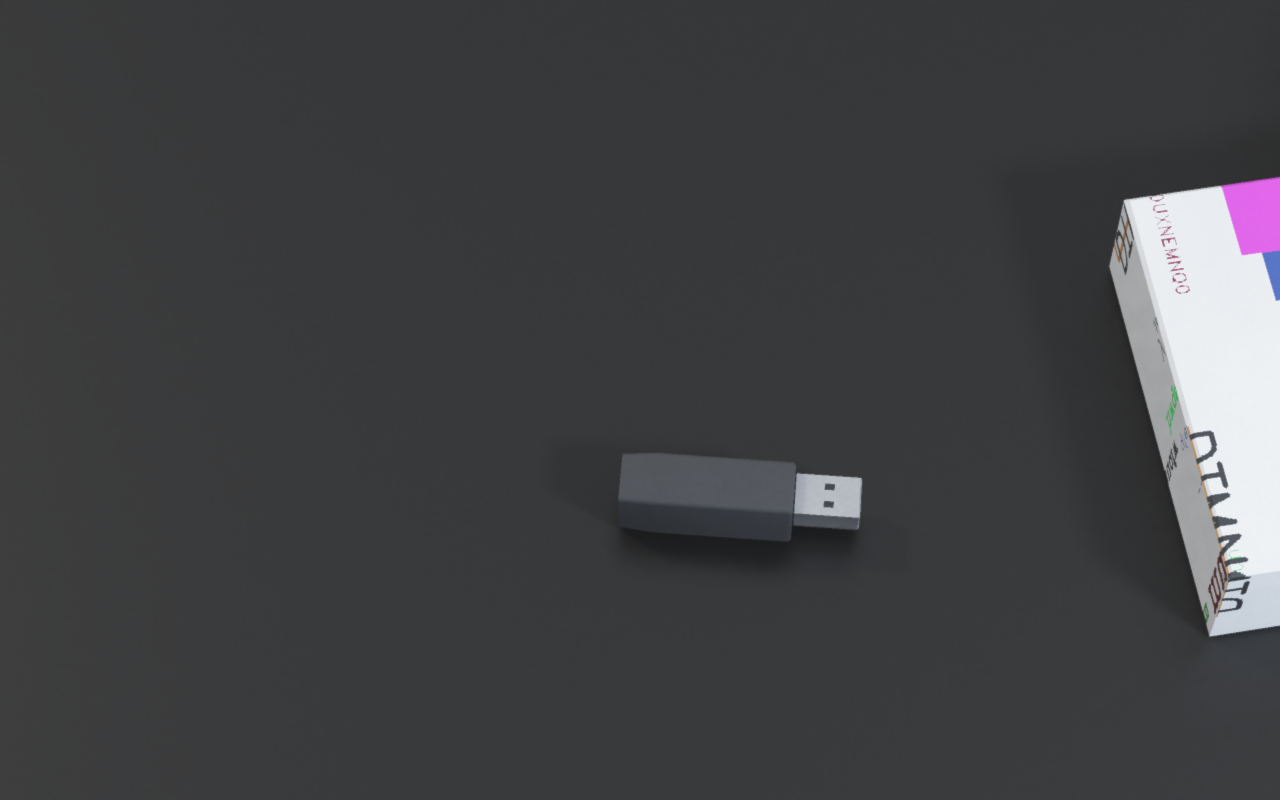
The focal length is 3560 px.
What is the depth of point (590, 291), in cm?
66.9
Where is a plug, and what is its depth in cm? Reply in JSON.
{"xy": [731, 497], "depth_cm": 63.4}
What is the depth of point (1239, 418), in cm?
62.7
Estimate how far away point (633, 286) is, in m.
0.669
